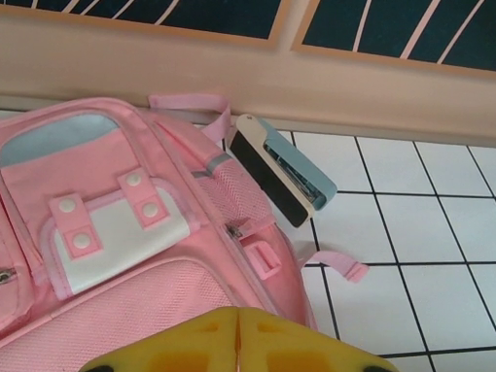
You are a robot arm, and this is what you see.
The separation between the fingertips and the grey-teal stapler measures 36.0 cm.
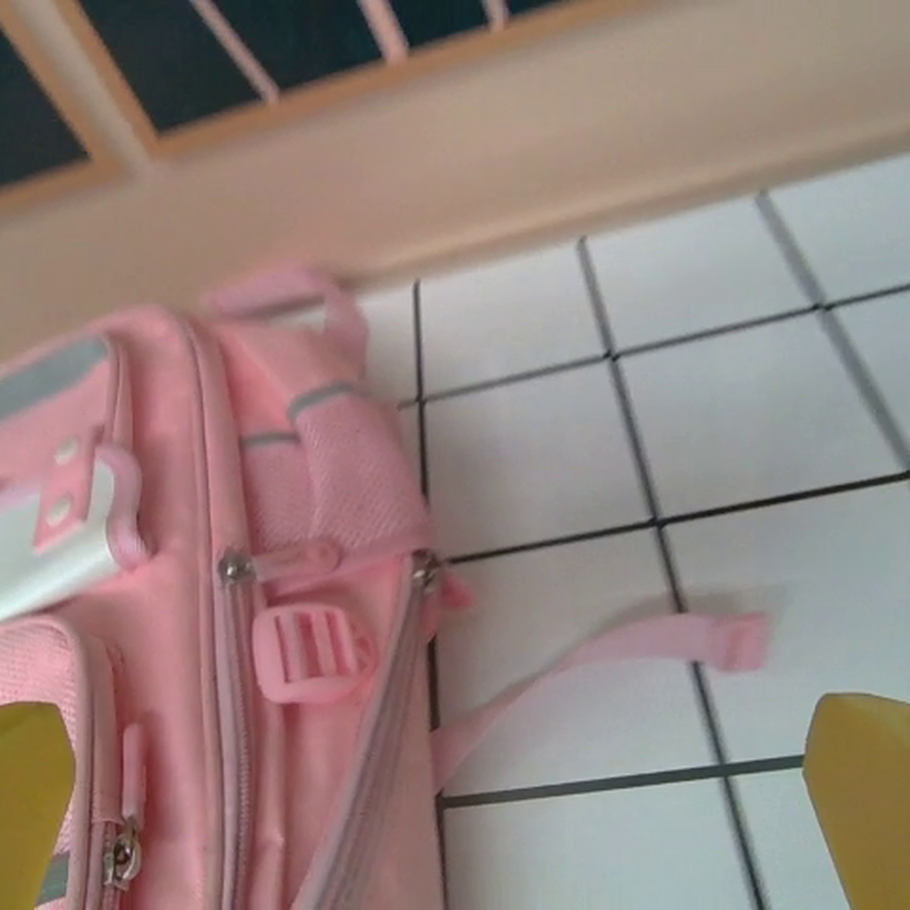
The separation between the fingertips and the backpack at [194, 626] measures 16.8 cm.
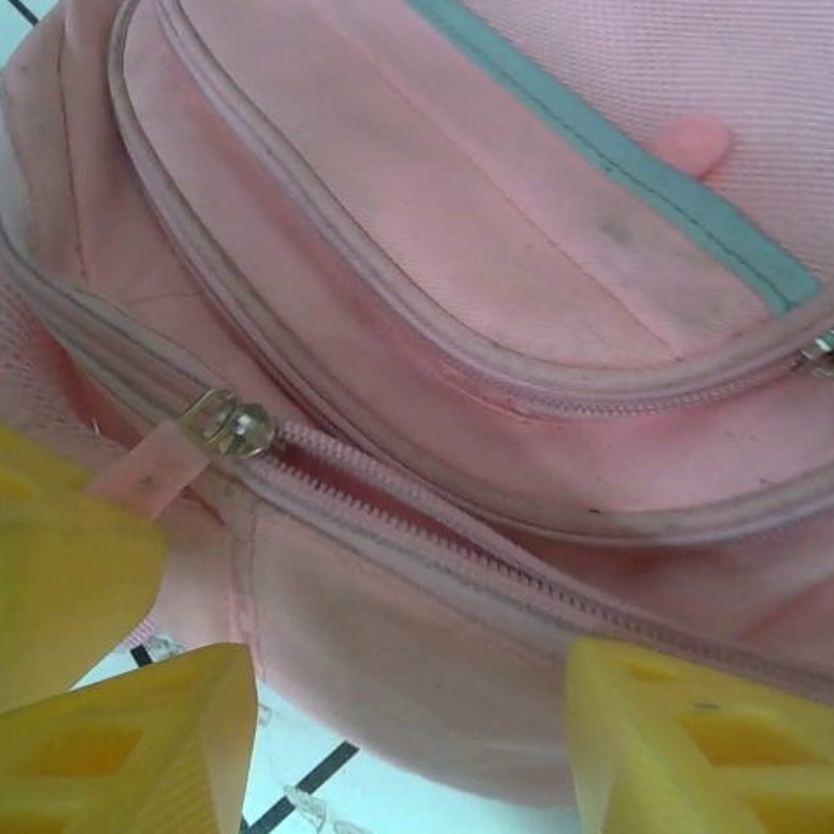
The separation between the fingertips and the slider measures 5.1 cm.
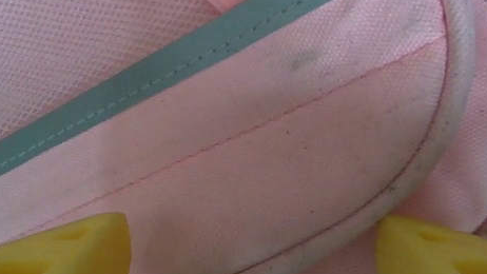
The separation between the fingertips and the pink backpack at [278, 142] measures 2.2 cm.
